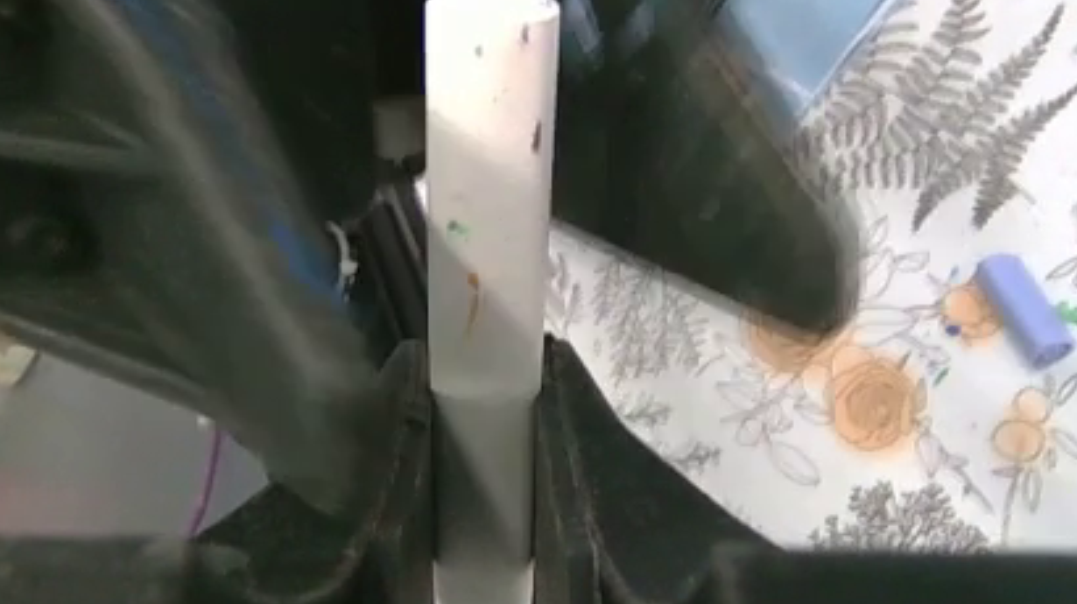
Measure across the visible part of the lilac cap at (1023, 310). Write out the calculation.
Actual span ≈ 3.4 cm
Edges: (988, 258), (1057, 361)
Apparent span = √((1057 - 988)² + (361 - 258)²) = 124 px
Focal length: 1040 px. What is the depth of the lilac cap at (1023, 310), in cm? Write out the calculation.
Depth = focal length · actual span / apparent span = 1040 · 3.4 / 124 = 28.5 cm
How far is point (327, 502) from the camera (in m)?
0.088
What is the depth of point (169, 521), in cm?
57.7
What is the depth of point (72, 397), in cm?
74.8
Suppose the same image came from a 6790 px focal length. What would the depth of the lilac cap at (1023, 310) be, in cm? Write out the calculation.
Depth = focal length · actual span / apparent span = 6790 · 3.4 / 124 = 186.2 cm
